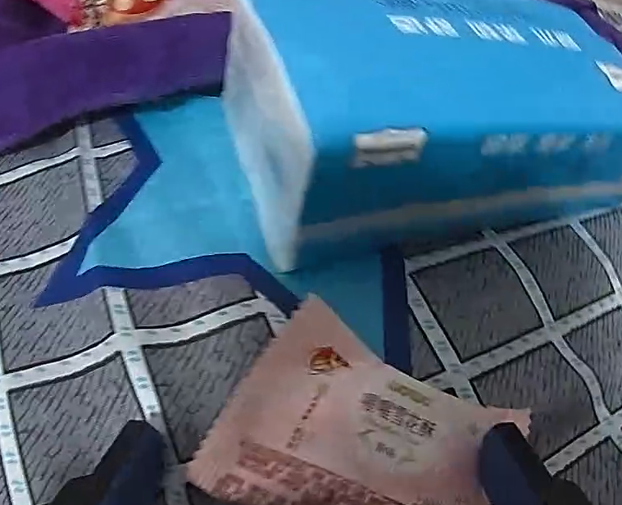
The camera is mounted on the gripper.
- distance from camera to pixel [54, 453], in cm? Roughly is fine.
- 11 cm
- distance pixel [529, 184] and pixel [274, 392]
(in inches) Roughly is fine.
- 4 in
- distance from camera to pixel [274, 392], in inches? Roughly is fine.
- 4 in
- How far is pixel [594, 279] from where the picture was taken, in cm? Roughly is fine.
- 17 cm
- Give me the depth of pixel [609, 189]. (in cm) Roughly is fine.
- 17 cm
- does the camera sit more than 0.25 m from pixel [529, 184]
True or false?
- False
